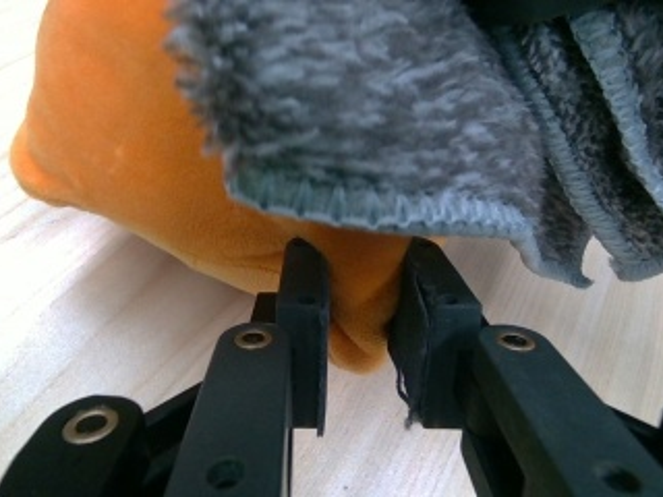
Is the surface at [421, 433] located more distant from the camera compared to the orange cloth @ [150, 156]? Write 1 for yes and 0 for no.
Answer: 1
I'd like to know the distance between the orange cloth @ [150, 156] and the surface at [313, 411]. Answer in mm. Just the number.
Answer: 69
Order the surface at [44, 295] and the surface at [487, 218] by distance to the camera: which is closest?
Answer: surface at [487, 218]
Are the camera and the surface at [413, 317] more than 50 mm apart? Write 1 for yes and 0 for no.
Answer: 1
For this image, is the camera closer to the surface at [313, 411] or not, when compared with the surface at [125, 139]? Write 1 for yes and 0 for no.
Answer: 1
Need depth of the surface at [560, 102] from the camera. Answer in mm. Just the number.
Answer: 86
